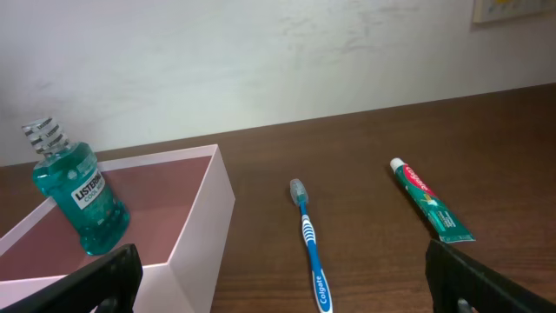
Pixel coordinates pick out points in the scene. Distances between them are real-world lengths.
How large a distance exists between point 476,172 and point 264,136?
1.205 feet

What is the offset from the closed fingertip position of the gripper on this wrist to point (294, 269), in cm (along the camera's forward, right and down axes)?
(19.4, 2.0, 8.3)

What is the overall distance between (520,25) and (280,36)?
0.434 metres

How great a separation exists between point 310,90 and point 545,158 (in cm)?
38.4

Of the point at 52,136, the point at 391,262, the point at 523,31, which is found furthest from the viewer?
the point at 523,31

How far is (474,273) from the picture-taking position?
0.233 feet

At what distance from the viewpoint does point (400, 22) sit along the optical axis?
0.512m

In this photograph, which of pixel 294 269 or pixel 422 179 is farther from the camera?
pixel 422 179

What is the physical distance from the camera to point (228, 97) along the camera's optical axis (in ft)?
1.978

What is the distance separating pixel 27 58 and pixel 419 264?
0.785 m

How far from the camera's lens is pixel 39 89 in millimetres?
611

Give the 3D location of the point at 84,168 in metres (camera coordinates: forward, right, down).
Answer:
(0.321, -0.219, 0.015)

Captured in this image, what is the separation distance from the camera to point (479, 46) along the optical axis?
52.7 centimetres

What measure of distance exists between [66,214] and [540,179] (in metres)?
0.563

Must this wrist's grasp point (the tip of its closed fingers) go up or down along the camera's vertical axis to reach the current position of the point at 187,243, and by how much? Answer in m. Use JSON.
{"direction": "down", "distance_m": 0.039}

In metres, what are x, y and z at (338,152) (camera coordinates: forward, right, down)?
(0.476, 0.106, -0.005)

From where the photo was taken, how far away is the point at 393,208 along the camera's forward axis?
1.116ft

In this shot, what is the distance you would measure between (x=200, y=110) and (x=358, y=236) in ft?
1.456

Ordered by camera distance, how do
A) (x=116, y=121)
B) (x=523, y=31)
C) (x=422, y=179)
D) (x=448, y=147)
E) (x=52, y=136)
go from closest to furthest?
(x=52, y=136), (x=422, y=179), (x=448, y=147), (x=523, y=31), (x=116, y=121)

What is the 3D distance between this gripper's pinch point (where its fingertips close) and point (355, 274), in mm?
209

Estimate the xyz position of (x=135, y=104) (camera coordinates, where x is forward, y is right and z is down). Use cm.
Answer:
(62.0, -31.0, -11.2)

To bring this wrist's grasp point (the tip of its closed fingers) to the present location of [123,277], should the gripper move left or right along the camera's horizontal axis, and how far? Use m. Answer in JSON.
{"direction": "left", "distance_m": 0.046}

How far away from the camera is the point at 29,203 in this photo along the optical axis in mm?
513

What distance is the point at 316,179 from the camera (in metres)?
0.421

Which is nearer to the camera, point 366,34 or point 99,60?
point 366,34

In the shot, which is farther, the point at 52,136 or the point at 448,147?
the point at 448,147

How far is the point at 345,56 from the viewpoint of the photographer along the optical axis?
55.0 cm
